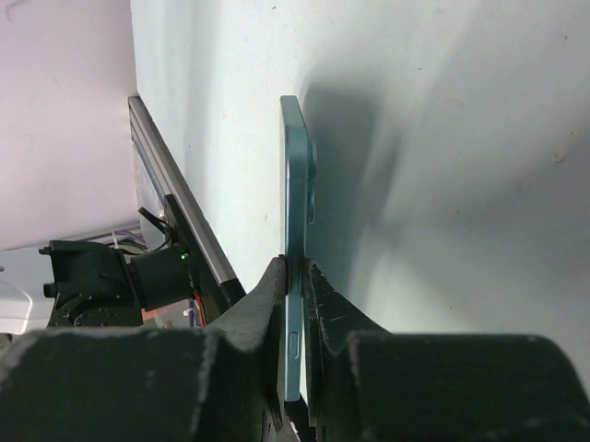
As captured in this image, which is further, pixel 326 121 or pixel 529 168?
pixel 326 121

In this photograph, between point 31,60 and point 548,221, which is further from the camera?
point 31,60

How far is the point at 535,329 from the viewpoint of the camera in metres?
0.106

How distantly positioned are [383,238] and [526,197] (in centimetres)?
6.2

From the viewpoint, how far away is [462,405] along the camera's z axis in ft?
0.099

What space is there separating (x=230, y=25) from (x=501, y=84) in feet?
0.605

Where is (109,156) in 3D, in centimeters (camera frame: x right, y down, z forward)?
(-32.2, -11.4, 60.6)

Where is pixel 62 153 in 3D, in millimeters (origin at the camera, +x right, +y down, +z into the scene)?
(-373, -110, 561)

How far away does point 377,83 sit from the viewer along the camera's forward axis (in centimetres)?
13.7

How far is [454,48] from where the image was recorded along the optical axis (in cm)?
10.8

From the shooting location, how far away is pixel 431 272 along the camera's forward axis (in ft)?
0.442

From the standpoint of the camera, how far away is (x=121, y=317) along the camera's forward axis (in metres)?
0.347

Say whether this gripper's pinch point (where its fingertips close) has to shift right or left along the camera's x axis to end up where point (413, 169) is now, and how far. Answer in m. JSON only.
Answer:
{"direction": "right", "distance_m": 0.043}

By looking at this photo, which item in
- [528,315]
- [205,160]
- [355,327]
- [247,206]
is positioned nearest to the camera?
[355,327]

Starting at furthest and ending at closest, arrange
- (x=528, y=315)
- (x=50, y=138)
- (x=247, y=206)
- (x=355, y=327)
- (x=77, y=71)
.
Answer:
(x=50, y=138)
(x=77, y=71)
(x=247, y=206)
(x=528, y=315)
(x=355, y=327)

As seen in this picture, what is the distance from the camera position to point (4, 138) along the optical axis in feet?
1.652

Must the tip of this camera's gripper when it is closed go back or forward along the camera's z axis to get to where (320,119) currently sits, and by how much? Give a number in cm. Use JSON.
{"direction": "forward", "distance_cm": 2.2}

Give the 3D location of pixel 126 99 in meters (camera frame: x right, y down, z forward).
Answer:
(-0.267, -0.192, 0.555)

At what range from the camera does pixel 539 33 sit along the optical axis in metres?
0.089

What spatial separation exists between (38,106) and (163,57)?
0.263 metres

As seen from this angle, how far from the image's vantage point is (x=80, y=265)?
34.5 cm

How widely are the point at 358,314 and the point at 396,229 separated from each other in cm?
6.6

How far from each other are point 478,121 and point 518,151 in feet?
0.049

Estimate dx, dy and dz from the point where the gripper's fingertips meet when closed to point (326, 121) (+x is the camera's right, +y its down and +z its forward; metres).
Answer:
(0.014, -0.064, 0.018)

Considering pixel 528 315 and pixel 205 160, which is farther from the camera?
pixel 205 160

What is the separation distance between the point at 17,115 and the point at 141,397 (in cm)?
61.6

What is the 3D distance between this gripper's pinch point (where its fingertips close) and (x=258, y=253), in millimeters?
125
